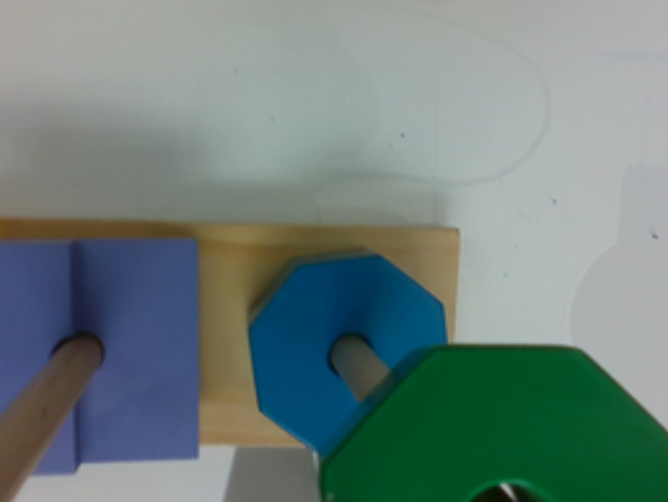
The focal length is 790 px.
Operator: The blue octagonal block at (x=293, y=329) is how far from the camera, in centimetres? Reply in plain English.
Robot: That's 27.5 centimeters.
